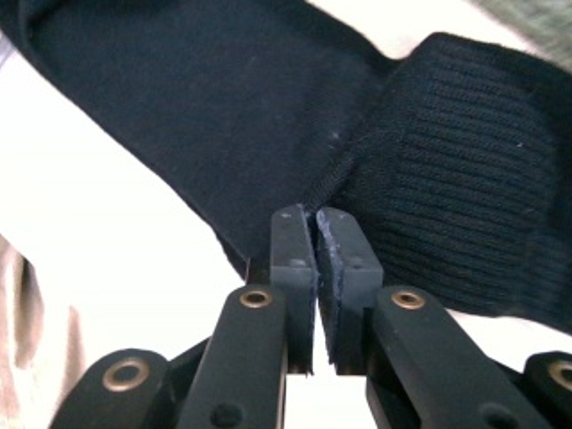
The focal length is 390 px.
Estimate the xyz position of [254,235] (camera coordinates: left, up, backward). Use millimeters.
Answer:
(11, -7, -134)

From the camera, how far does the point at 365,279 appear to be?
7.6cm

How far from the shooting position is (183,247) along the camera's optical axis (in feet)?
0.511

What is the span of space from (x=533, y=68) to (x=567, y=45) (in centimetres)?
3.0

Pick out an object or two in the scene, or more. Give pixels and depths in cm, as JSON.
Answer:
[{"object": "smooth knit", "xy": [193, 99], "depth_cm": 14.6}, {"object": "ribbed cuff", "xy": [488, 179], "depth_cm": 10.8}]

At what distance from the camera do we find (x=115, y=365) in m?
0.059

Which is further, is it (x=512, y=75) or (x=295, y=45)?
(x=295, y=45)

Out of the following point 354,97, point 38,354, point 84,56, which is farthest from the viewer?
point 38,354

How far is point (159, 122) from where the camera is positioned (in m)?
0.148

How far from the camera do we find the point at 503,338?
0.130 meters

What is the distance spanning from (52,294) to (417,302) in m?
0.184

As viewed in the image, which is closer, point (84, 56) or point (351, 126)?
point (351, 126)

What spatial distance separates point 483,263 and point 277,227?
61 mm

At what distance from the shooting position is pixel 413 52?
12.0 cm

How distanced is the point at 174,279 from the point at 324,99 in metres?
0.091

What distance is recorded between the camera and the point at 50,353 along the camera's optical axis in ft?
0.620

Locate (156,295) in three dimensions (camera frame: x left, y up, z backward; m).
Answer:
(0.053, -0.033, -0.157)

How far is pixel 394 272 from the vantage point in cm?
11.7
